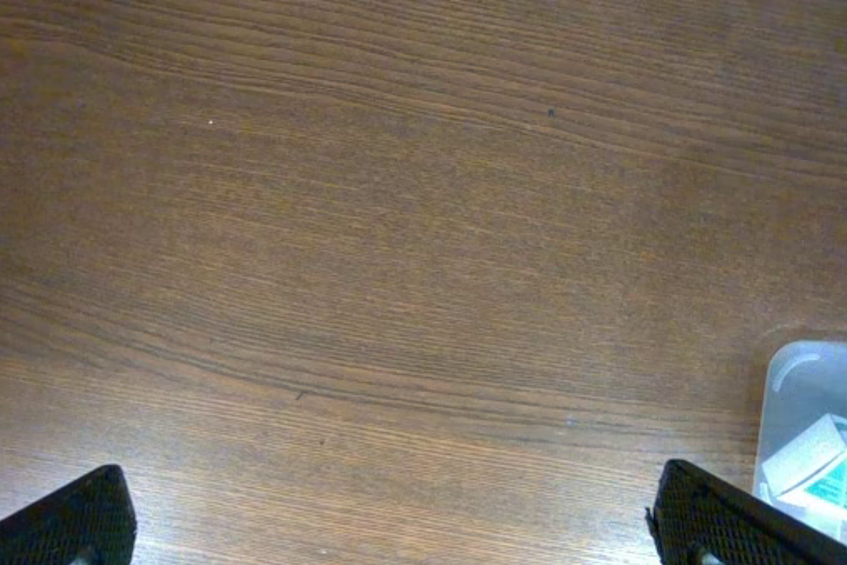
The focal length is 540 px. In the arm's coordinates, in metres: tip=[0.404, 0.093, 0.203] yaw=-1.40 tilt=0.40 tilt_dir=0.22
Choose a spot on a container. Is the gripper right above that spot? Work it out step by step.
Container: pixel (842, 457)
Spot straight below the gripper: (406, 338)
Error right in the image ≈ 0.223 m
Error up in the image ≈ -0.055 m
Image right, in the arm's axes = (cos(yaw), sin(yaw)) = (cos(-1.40), sin(-1.40)) = (0.170, -0.985)
Image up, in the arm's axes = (-sin(yaw), cos(yaw)) = (0.985, 0.170)
Move = error right × image right + error up × image up = 0.223 × (0.170, -0.985) + (-0.055) × (0.985, 0.170) = (-0.016, -0.229) m
New position = tip + move = (0.404, 0.093) + (-0.016, -0.229) = (0.388, -0.136) m
Distance to move = √((-0.016)² + (-0.229)²) = 0.230 m
Lined up (within 0.02 m)? 0.230 ≥ 0.02, so no
